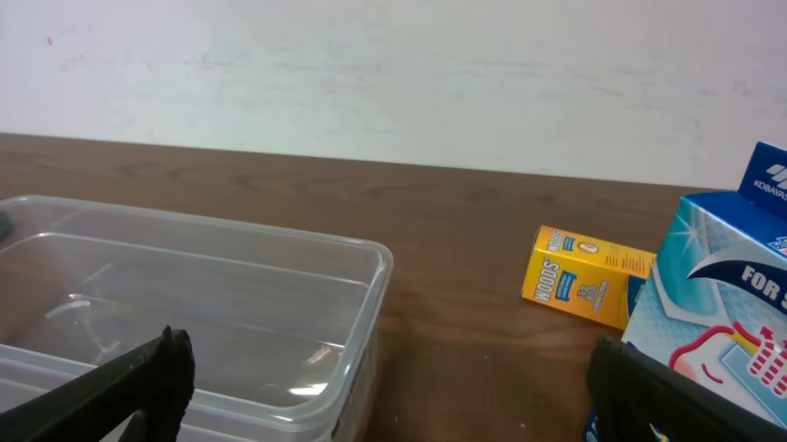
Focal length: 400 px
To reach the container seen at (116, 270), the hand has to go left.
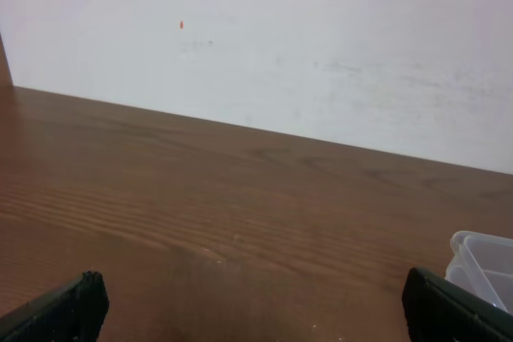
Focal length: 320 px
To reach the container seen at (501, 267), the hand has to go right.
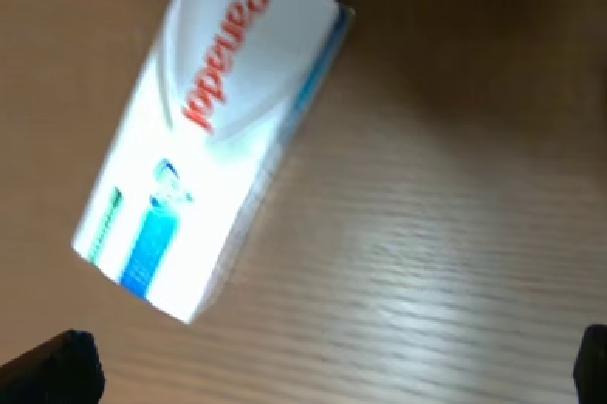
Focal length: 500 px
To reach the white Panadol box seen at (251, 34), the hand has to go left.
